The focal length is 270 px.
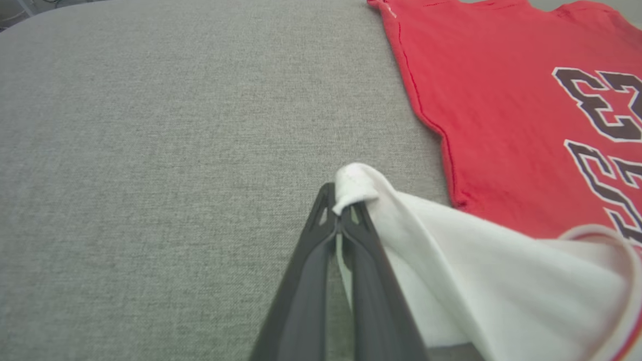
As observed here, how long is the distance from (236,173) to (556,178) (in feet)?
0.59

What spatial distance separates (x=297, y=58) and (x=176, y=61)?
9.1 cm

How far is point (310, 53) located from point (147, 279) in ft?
0.59

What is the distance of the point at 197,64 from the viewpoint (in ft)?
0.63

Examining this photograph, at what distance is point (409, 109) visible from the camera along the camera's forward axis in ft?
0.56

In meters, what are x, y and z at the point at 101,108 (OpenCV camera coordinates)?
(-0.141, -0.046, 0.167)

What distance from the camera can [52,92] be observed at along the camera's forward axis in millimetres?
178

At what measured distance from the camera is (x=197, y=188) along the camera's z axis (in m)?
0.14

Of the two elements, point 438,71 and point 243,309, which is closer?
point 243,309

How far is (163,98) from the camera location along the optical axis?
0.17 m

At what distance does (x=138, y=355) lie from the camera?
10.1 centimetres

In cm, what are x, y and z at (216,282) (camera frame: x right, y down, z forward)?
(-4.5, 4.4, 11.5)

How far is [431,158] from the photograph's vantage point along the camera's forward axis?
150 millimetres

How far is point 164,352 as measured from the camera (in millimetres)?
102

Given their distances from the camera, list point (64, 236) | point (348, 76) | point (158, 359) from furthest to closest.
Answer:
point (348, 76), point (64, 236), point (158, 359)

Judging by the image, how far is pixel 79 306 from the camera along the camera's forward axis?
0.357 feet

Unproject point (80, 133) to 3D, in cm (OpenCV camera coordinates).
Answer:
(-14.4, -2.8, 15.6)

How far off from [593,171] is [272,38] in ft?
0.80

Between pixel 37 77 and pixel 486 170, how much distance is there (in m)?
0.32

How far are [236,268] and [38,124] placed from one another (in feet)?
0.54

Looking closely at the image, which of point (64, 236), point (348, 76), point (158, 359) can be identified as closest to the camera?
point (158, 359)

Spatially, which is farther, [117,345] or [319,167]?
[319,167]

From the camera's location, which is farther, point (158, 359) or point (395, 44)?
point (395, 44)
